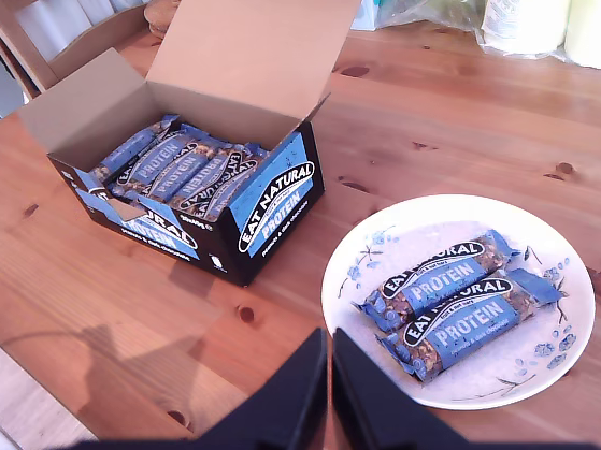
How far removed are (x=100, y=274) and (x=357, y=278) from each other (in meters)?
0.264

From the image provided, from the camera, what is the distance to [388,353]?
354mm

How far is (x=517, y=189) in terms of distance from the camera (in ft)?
1.515

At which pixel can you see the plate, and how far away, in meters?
(572,347), 0.308 meters

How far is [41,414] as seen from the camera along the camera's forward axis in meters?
0.398

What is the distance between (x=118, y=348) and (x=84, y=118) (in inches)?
9.82

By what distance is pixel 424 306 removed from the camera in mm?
363

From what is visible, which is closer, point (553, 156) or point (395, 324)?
point (395, 324)

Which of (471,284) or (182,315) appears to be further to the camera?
(182,315)

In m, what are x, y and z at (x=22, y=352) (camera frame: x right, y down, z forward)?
(-0.250, 0.115, 0.446)

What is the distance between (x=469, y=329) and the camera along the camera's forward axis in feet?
1.119

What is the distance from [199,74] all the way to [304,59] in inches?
4.96

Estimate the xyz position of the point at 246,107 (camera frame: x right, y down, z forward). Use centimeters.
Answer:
(-5.3, -11.6, 49.1)

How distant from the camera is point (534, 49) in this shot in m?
0.603

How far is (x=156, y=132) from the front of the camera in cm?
55.7

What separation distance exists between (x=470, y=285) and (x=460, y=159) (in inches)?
7.26

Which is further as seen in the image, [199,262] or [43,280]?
[43,280]

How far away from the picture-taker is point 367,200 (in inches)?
19.41
